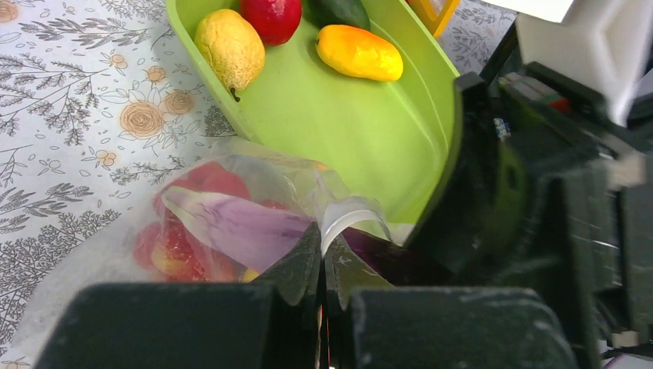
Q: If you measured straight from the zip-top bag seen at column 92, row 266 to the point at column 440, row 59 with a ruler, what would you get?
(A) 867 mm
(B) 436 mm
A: (B) 436 mm
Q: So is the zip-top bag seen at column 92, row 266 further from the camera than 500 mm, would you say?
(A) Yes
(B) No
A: (B) No
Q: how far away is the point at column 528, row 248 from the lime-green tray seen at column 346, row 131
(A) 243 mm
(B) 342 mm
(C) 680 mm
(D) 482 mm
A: (B) 342 mm
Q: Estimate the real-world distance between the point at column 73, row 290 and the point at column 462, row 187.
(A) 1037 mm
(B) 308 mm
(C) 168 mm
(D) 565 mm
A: (B) 308 mm
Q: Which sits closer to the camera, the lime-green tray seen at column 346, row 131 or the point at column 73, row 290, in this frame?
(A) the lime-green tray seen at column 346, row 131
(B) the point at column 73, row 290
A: (B) the point at column 73, row 290
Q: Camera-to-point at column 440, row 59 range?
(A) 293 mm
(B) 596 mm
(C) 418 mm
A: (C) 418 mm
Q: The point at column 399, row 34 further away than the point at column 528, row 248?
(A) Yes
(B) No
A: (A) Yes
